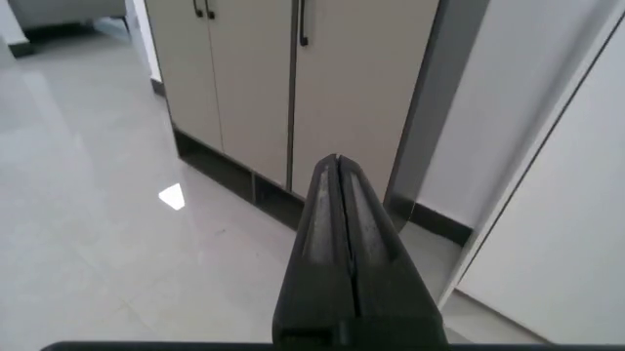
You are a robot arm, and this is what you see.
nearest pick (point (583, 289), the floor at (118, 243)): point (583, 289)
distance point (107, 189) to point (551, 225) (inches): 46
